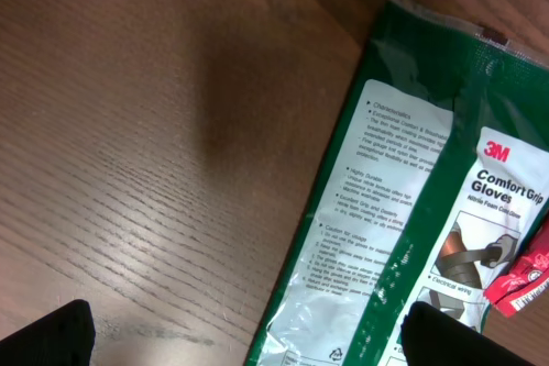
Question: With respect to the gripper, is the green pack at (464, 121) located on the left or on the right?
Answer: right

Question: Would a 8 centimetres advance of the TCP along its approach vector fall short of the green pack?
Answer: yep

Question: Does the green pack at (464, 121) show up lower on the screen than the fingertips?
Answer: nope

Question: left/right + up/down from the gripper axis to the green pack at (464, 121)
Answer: 11.7 centimetres to the right, 2.4 centimetres up

